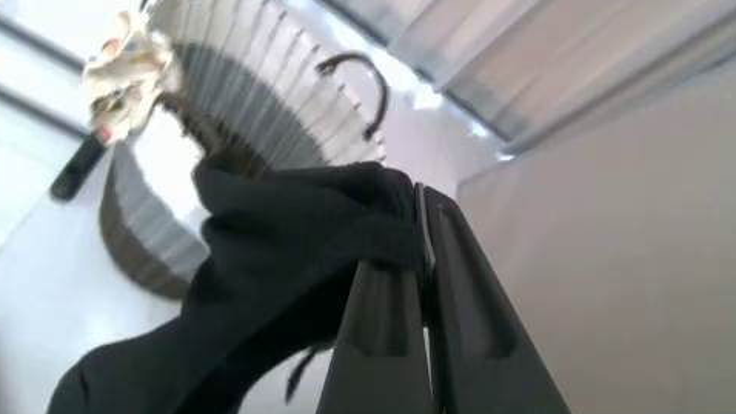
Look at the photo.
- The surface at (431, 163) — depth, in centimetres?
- 158.0 cm.
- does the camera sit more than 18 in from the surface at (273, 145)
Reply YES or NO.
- YES.
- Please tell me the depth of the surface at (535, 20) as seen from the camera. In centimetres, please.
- 151.2 cm.
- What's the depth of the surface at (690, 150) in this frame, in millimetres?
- 1061 mm.
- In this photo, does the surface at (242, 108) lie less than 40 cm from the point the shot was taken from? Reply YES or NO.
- NO.
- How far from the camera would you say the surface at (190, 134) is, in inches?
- 23.4 in.
